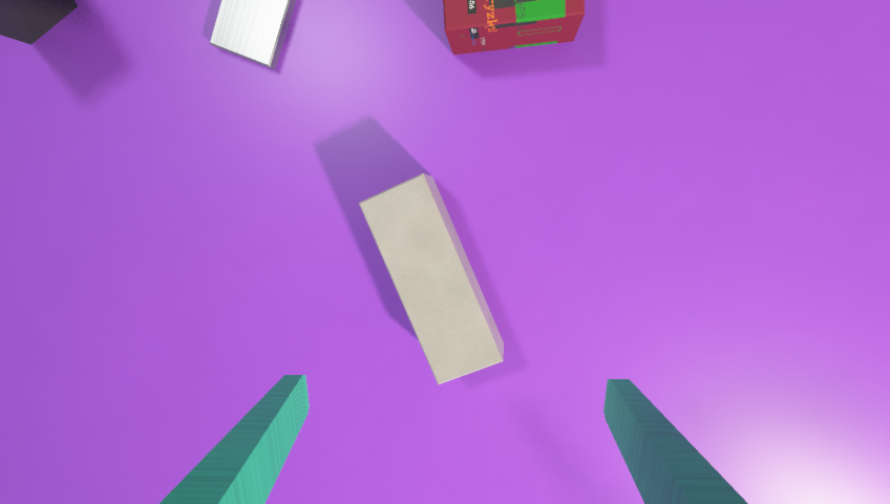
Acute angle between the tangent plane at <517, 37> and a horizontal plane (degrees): 90
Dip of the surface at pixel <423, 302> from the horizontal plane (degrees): 0
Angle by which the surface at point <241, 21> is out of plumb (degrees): 90
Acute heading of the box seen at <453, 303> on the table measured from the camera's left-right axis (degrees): 67
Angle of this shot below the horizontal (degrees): 80
